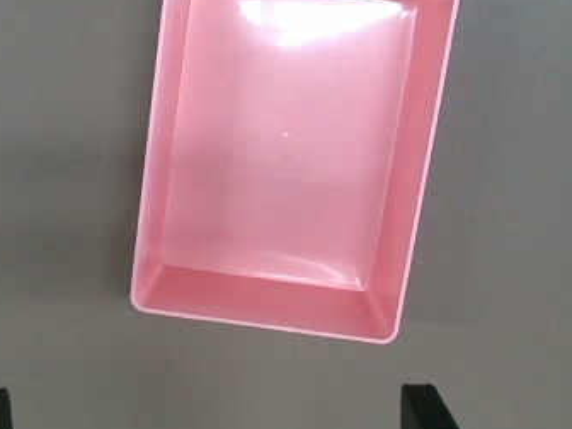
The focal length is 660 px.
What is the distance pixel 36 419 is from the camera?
72.6 cm

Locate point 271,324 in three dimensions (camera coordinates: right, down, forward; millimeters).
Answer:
(-14, 98, 603)

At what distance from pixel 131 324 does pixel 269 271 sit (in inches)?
6.18

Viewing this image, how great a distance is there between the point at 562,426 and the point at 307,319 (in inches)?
13.03

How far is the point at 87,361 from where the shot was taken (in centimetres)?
71.0

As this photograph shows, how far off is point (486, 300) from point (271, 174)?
26.0 centimetres

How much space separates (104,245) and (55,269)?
0.195 feet

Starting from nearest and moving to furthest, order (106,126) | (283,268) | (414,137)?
(414,137) < (106,126) < (283,268)

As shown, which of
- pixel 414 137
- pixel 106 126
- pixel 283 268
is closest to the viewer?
pixel 414 137

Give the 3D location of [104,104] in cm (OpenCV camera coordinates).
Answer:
(-18.1, -11.0, 64.2)

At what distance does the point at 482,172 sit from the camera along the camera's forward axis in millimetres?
671

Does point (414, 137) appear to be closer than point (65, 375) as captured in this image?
Yes

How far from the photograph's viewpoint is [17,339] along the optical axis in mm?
702

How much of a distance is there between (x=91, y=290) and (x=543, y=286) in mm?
471

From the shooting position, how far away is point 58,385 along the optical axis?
71.6cm

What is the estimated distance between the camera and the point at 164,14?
21.07 inches

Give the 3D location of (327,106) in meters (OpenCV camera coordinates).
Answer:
(0.040, -0.107, 0.648)

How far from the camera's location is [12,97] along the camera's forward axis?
637mm

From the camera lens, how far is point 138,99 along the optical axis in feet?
2.104

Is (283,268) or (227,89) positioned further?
(283,268)

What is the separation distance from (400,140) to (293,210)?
0.418 feet

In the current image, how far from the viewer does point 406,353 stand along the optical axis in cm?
71.8

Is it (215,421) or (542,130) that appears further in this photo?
(215,421)
